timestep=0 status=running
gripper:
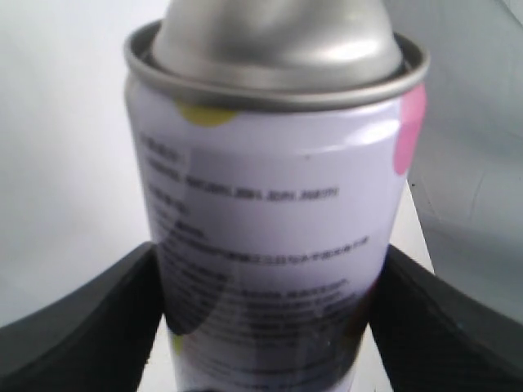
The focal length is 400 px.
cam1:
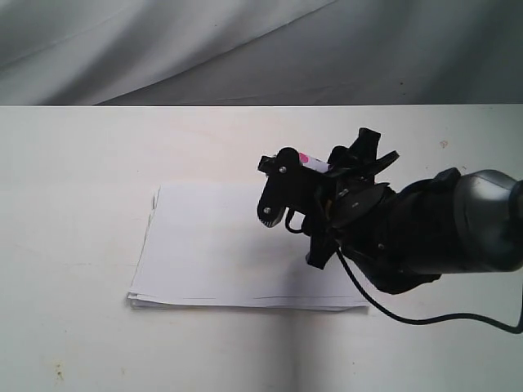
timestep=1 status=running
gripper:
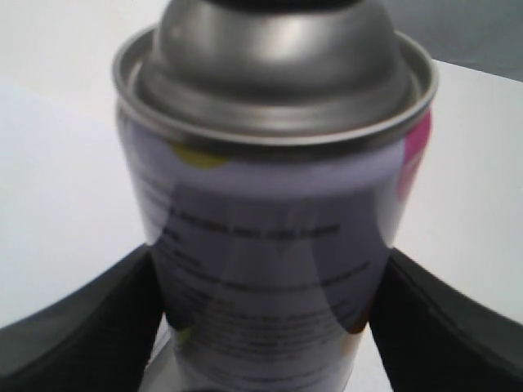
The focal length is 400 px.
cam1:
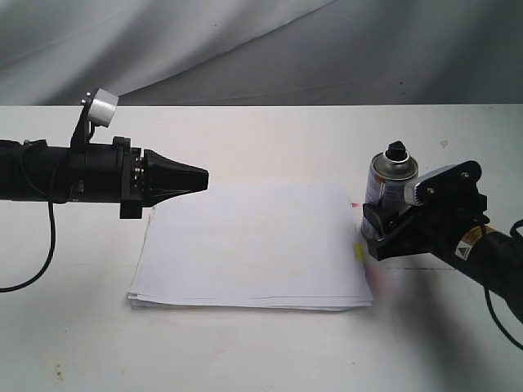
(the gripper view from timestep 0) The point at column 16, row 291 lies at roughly 16.2 centimetres from the camera.
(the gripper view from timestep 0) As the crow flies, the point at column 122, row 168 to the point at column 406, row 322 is 15.4 centimetres.
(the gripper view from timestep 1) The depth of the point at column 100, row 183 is 24.0 centimetres.
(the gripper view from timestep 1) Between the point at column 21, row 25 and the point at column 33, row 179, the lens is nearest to the point at column 33, row 179.
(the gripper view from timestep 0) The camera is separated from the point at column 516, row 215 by 75.3 centimetres.
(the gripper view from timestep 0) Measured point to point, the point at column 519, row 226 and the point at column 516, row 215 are 2.3 centimetres apart.
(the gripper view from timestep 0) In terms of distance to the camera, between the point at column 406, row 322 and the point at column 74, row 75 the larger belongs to the point at column 74, row 75.
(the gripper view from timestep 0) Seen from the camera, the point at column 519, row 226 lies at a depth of 75.8 centimetres.
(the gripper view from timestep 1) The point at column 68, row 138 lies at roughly 27.1 centimetres from the camera.
